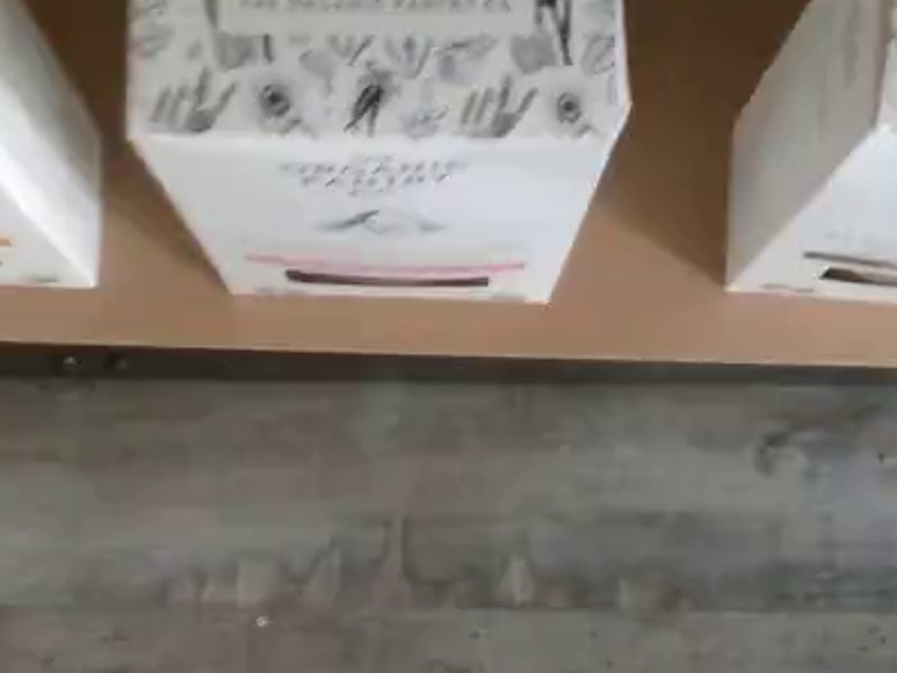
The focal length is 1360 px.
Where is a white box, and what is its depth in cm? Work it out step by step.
Position in the image: (380, 86)
Edge pixels: (129, 90), (626, 96)
Apparent size = √((626 − 129)² + (96 − 90)²) = 497 px
Real size ≈ 12.0 cm
Distance from the camera = focal length × real size / apparent size = 1360 × 12.0 / 497 = 32.8 cm
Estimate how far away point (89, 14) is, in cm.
52.3
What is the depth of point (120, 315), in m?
0.51
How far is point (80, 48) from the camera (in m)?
0.52
